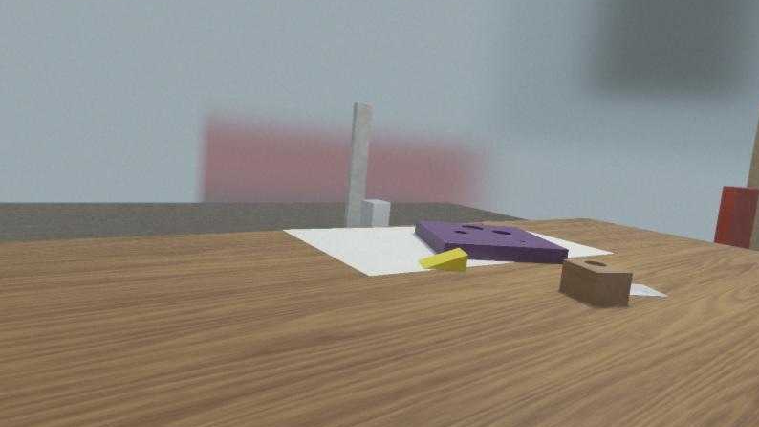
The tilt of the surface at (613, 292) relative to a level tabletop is 90°.
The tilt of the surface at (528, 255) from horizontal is 90°.
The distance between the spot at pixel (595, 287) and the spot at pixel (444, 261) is 0.201m.
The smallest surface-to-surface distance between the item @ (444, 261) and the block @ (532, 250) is 0.023m.
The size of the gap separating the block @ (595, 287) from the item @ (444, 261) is 0.127m.
